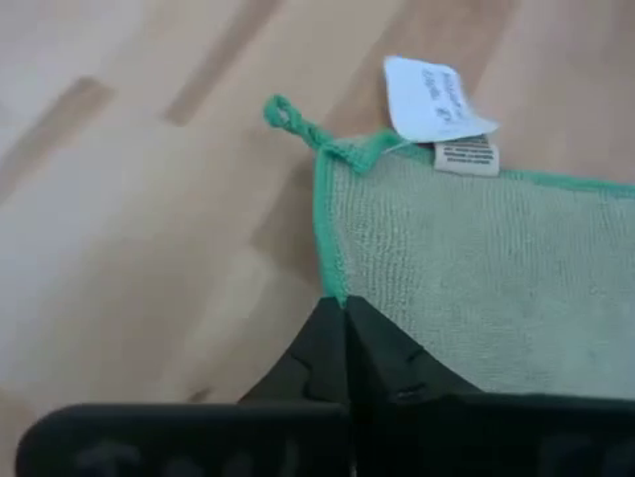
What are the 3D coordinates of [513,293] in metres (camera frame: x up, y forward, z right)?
(-0.019, 0.152, 0.068)

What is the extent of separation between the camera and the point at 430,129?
0.541ft

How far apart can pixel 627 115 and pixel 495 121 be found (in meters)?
0.062

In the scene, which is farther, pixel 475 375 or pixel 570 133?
pixel 570 133

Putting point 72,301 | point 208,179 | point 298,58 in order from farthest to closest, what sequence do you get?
point 298,58, point 208,179, point 72,301

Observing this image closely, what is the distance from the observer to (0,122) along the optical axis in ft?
0.464

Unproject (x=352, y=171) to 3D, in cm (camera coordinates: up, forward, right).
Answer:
(2.4, 15.5, 1.2)

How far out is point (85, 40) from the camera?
0.519 feet

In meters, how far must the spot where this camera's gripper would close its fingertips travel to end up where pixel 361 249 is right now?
0.041

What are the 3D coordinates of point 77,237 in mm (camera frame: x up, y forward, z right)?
(0, 133, -77)

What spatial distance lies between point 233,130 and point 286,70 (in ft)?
0.114

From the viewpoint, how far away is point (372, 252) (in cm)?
14.7

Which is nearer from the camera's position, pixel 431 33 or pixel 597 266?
pixel 597 266

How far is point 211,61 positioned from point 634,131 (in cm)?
17.8

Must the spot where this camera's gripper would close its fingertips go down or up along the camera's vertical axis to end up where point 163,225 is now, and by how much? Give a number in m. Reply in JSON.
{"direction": "up", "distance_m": 0.023}

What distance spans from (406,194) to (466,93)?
0.057 metres

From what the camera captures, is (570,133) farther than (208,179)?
Yes

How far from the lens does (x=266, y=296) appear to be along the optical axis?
0.450 feet

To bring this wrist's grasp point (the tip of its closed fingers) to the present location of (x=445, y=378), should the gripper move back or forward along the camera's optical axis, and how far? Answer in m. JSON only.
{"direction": "back", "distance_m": 0.043}

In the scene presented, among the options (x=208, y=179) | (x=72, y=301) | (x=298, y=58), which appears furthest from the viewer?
(x=298, y=58)

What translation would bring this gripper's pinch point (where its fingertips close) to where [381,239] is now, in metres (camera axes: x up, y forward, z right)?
(0.019, 0.039, 0.018)

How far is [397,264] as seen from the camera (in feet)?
0.482

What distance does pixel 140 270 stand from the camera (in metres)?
0.133

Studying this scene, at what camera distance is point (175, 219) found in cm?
14.1

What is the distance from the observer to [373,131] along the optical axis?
0.165 m

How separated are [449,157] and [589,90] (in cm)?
8.1

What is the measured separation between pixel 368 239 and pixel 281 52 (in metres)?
0.085
